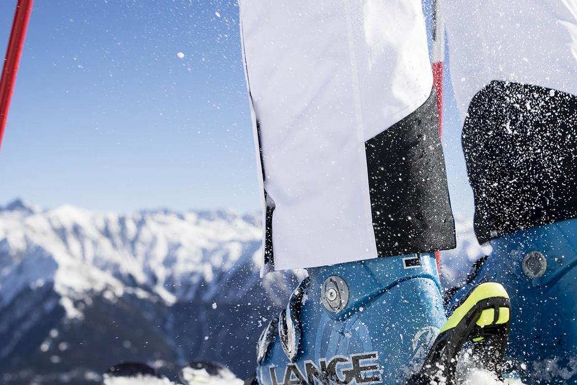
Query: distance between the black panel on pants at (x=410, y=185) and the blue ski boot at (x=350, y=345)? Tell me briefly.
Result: Best guess: 8 in.
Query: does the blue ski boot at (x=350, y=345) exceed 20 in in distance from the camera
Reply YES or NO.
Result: YES
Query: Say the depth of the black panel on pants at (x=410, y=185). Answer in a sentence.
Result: Its depth is about 35 in.
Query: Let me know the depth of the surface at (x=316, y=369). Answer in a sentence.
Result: It's about 37 in away.
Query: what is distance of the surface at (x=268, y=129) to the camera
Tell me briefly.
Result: Depth: 36 in.
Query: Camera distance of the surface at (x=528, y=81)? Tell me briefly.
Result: Depth: 43 in.
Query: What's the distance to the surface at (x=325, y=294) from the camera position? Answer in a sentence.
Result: The depth is 37 in.
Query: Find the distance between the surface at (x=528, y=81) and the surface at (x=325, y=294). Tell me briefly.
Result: Roughly 18 in in a straight line.
